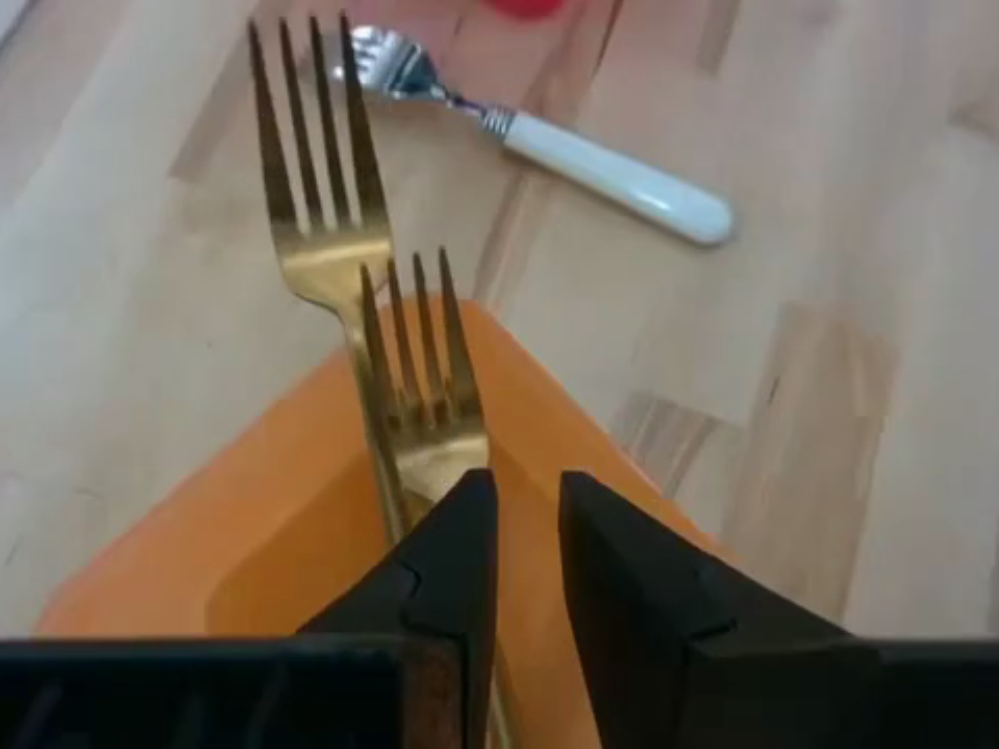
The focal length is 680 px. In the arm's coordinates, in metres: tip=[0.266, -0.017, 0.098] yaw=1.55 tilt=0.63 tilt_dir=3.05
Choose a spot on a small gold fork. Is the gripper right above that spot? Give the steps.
Small gold fork: at (442, 452)
Spot straight below the gripper: (484, 533)
Gap right in the image ≈ -0.014 m
Gap up in the image ≈ 0.016 m
Image right, in the arm's axes = (cos(yaw), sin(yaw)) = (cos(1.55), sin(1.55)) = (0.021, 1.000)
Image up, in the arm's axes = (-sin(yaw), cos(yaw)) = (-1.000, 0.021)
Move = gap right × image right + gap up × image up = -0.014 × (0.021, 1.000) + 0.016 × (-1.000, 0.021) = (-0.016, -0.014) m
New position = tip + move = (0.266, -0.017) + (-0.016, -0.014) = (0.250, -0.031) m
Length of the move = √((-0.016)² + (-0.014)²) = 0.021 m
Lined up (within 0.02 m)? 0.021 ≥ 0.02, so no
